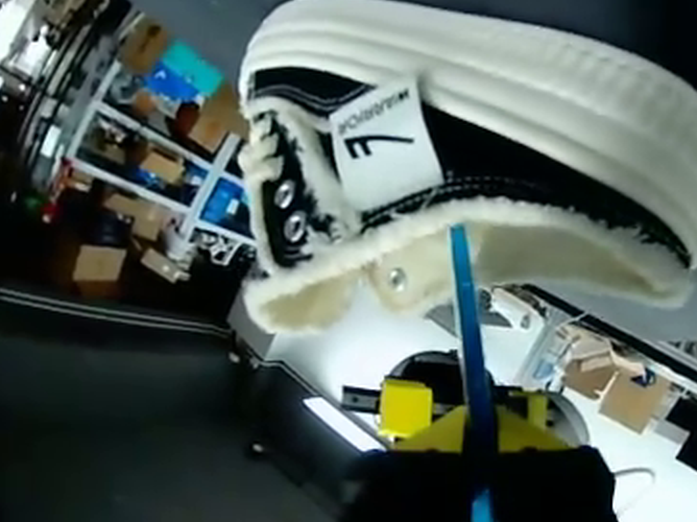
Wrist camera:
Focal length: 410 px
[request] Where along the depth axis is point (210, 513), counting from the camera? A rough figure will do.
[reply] The distance between the lens and point (210, 513) is 271 centimeters.
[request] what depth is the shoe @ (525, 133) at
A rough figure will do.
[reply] The camera's distance to the shoe @ (525, 133) comes out to 9 centimeters.
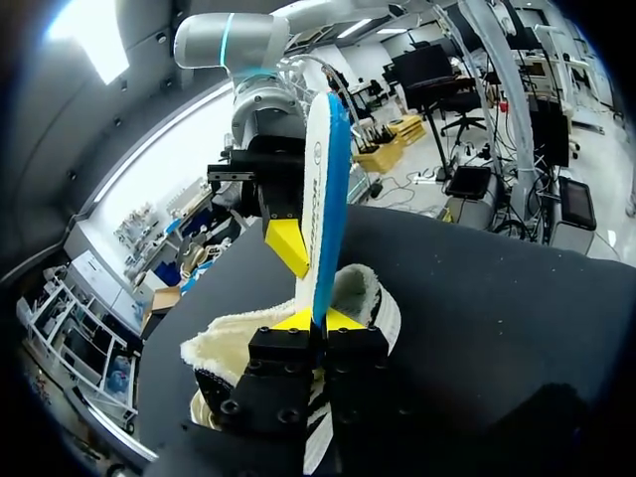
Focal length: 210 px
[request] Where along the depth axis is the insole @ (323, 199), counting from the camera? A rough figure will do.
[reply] The distance between the lens and the insole @ (323, 199) is 8 centimeters.
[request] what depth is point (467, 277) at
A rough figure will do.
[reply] The camera's distance to point (467, 277) comes out to 15 centimeters.
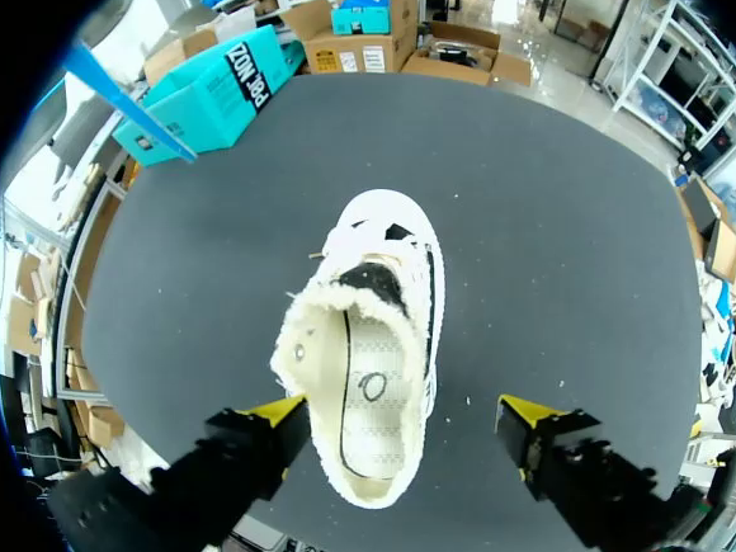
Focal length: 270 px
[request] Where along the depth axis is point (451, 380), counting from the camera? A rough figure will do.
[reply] The distance between the lens and point (451, 380) is 21 centimeters.
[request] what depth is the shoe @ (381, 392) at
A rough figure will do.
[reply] The camera's distance to the shoe @ (381, 392) comes out to 21 centimeters.
